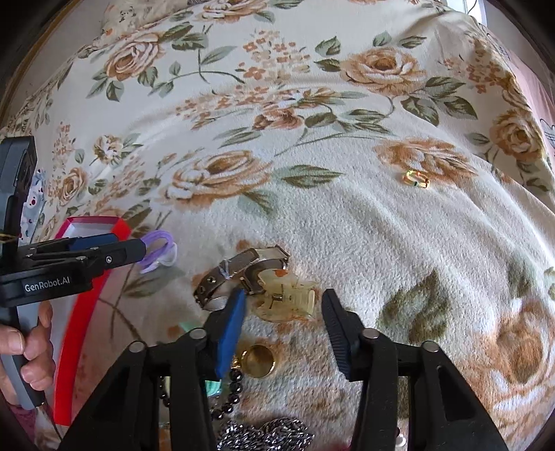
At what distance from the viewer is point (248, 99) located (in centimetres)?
37.0

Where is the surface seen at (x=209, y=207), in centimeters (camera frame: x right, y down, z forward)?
(-7.6, -3.1, 21.4)

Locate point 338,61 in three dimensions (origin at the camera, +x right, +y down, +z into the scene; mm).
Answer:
(118, -366, 320)

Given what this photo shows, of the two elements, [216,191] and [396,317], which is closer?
[396,317]

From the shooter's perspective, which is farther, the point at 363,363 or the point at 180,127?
the point at 180,127

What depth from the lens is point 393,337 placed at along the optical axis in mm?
109

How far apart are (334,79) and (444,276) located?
16.35 inches

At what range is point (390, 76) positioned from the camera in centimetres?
30.4

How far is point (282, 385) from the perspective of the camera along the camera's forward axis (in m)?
0.106

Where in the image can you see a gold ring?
[258, 357]

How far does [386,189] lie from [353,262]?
9.1 cm

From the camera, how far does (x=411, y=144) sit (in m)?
0.236

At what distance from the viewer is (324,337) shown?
0.398ft

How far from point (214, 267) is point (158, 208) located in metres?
0.138

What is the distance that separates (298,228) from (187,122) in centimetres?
38.8

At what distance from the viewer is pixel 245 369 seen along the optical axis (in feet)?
0.384

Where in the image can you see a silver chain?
[267, 434]

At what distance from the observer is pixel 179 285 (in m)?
0.166

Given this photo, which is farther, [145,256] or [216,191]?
[216,191]

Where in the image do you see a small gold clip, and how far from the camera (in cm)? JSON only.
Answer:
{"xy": [416, 179], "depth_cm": 19.0}

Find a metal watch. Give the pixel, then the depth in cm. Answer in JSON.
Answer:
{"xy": [247, 260], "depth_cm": 12.2}
